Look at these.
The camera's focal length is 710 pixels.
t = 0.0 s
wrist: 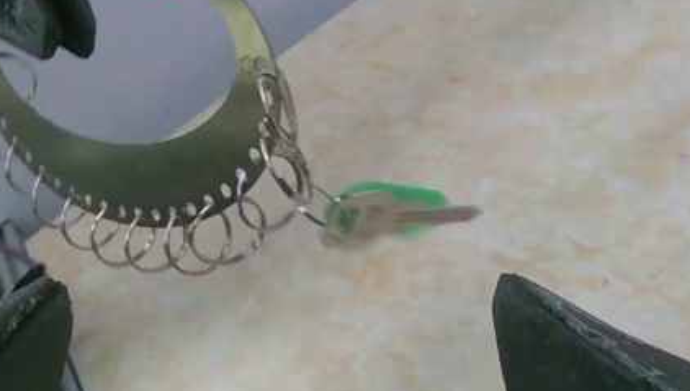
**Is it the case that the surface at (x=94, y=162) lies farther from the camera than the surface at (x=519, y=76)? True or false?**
false

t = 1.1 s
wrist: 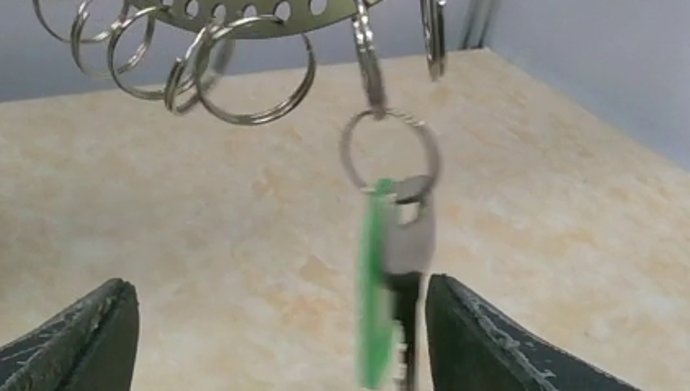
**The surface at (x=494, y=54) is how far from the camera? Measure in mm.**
968 mm

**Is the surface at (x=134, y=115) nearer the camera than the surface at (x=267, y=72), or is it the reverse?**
the surface at (x=134, y=115)

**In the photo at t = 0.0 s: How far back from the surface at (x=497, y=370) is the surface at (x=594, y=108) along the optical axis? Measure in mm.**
130 mm

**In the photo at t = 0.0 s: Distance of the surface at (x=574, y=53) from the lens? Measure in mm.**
582 mm

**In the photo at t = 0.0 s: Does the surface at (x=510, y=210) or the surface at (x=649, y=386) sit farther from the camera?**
the surface at (x=510, y=210)

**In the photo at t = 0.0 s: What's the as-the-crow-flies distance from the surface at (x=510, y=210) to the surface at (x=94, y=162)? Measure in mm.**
321 mm

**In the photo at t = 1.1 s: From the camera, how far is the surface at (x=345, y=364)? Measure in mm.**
463 mm

